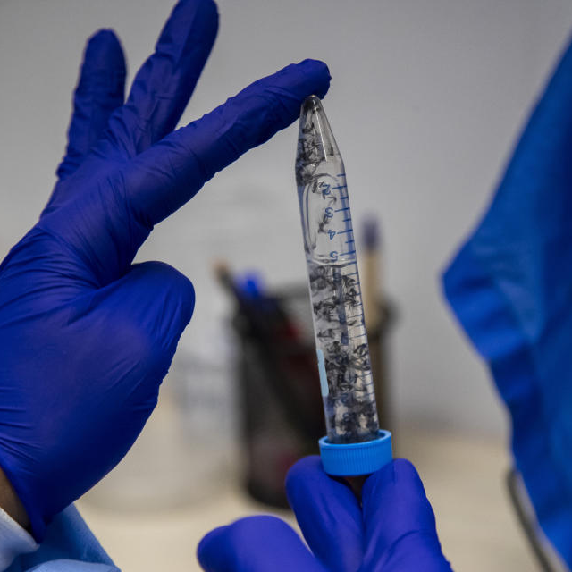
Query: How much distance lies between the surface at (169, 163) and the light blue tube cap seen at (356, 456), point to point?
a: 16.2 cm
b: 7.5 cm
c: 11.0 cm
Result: c: 11.0 cm
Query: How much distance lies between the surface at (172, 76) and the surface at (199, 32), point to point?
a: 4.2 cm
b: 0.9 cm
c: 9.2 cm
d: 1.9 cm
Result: d: 1.9 cm
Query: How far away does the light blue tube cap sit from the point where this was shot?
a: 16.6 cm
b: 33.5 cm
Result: b: 33.5 cm
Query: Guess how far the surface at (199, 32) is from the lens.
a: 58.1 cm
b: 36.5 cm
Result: b: 36.5 cm
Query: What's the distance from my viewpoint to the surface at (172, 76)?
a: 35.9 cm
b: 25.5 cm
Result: a: 35.9 cm
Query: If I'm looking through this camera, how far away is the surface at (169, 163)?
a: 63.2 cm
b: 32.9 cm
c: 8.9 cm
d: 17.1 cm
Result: b: 32.9 cm
